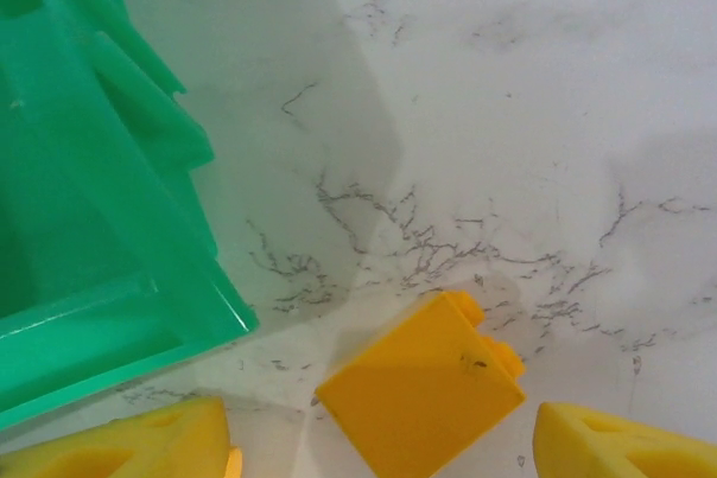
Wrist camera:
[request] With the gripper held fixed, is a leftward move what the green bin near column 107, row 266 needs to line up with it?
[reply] No
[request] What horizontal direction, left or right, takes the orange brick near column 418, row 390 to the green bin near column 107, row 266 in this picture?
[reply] left
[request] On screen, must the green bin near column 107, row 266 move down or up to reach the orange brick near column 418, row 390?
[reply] down
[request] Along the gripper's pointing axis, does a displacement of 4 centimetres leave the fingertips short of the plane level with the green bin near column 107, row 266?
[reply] Yes
